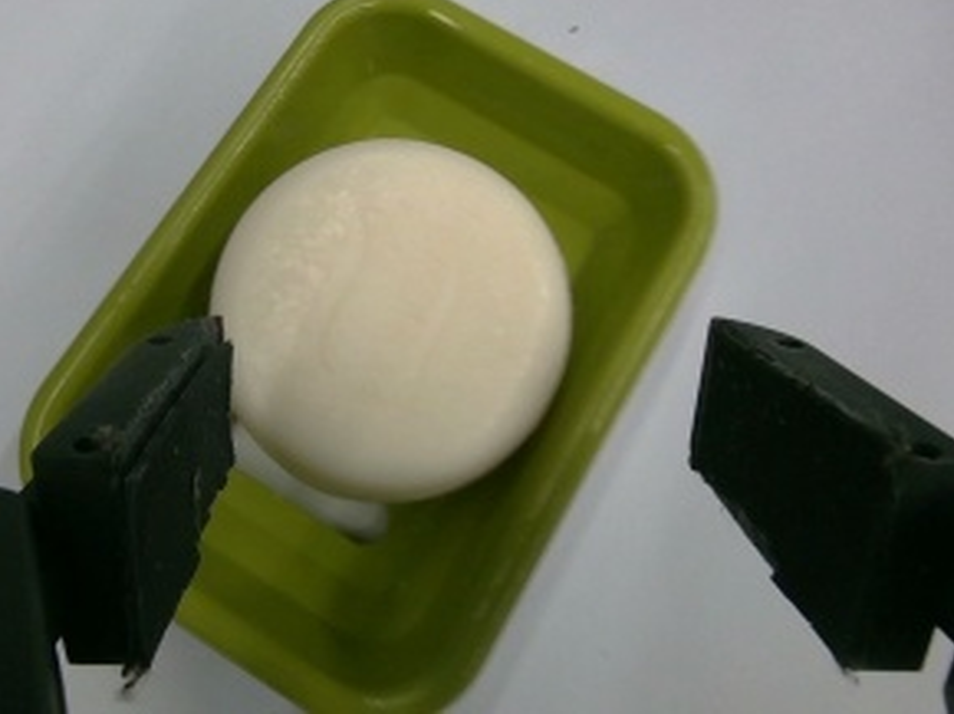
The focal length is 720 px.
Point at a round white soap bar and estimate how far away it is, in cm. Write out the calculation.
Pixel: (393, 294)
Edge pixels: (355, 143), (434, 493)
Size in pixels = √((434 − 355)² + (493 − 143)²) = 359 px
Actual size ≈ 6.5 cm
Depth = focal length × actual size ÷ size in pixels = 720 × 6.5 ÷ 359 = 13.0 cm
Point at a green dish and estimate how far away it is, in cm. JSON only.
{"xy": [360, 623], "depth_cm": 14.2}
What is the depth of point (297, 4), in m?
0.194
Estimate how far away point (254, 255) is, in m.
0.128
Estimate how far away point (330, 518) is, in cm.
15.2
